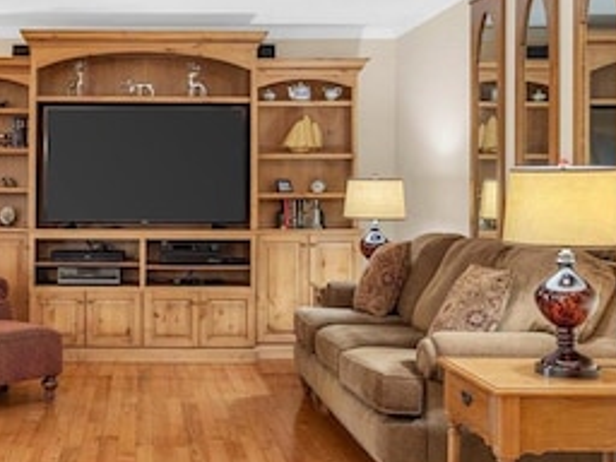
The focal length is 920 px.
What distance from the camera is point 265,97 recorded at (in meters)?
7.00

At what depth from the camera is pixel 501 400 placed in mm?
3054

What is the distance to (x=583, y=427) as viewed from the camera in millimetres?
3112

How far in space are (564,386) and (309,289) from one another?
3.68 meters

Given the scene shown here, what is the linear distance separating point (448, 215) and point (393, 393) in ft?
8.30

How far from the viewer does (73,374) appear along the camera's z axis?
5947 mm

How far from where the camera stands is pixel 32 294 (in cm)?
627

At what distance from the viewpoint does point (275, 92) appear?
7.04 meters

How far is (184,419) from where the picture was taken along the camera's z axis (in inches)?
194

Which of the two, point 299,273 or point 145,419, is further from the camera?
point 299,273

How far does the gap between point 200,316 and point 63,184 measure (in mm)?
1362

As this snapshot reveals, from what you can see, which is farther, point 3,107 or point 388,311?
point 3,107

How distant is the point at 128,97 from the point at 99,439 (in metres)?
2.97

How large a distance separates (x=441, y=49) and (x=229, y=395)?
8.78 feet

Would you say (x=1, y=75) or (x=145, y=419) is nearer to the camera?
(x=145, y=419)

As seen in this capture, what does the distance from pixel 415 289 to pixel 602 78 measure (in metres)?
1.55

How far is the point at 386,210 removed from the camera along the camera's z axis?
20.1 feet

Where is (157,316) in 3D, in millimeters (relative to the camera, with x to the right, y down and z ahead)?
(-1060, 603, 6442)

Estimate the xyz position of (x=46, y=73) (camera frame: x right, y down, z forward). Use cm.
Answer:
(-194, -118, 664)

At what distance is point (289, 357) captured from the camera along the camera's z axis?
6.67 m

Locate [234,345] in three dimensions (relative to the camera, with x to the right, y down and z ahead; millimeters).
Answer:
(-528, 805, 6556)
